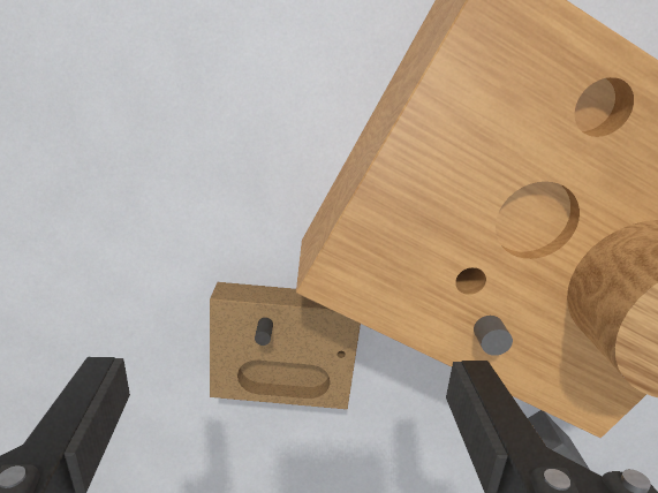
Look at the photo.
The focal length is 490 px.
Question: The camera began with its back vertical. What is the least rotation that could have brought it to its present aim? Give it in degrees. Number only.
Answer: 68

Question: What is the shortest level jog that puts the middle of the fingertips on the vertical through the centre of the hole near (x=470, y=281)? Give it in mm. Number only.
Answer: 62

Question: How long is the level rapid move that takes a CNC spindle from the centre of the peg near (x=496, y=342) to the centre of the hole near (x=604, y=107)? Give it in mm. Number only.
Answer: 82

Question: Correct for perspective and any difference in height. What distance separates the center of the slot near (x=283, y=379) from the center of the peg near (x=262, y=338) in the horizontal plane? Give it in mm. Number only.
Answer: 33

